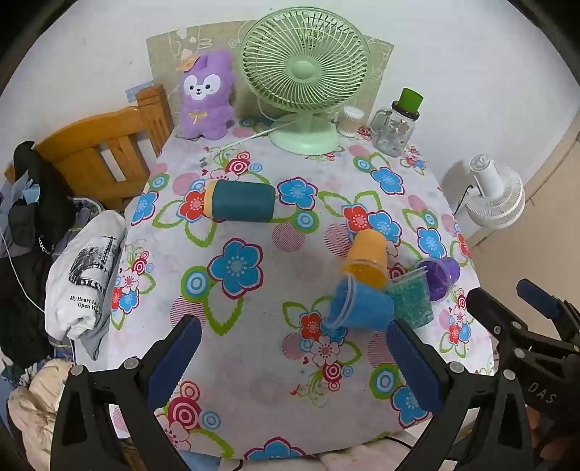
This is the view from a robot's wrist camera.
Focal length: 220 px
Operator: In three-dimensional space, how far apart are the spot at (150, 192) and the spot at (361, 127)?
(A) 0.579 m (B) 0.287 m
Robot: A
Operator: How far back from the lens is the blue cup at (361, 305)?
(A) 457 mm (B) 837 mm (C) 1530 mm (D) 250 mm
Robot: D
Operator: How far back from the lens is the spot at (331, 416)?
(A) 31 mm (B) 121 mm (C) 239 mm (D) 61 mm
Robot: C
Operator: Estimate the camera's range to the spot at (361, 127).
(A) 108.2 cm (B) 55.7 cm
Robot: B
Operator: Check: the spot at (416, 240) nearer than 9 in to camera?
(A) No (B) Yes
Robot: A
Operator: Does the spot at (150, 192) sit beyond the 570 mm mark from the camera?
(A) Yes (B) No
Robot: B
